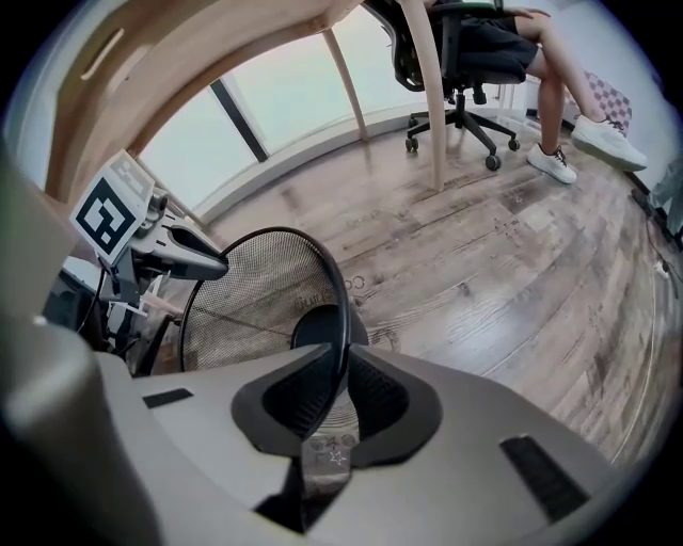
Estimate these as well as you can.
### Which is more close to camera, the point at (332,236) or the point at (269,225)?
the point at (332,236)

### i need the depth for the point at (414,218)
Roughly is fine.
18 in

### At what distance from the camera does the point at (438,158) appear? Roughly is fine.
16 in

### Tell me how far into the scene the point at (242,179) sits, measured from the camera. Roughly is fine.
36 in

### Is the point at (422,314) nearer to the camera than the point at (378,352), or the other way round?
the point at (378,352)

### Distance between the point at (414,218) and the point at (242,179) please
Roughly is fine.
44 in

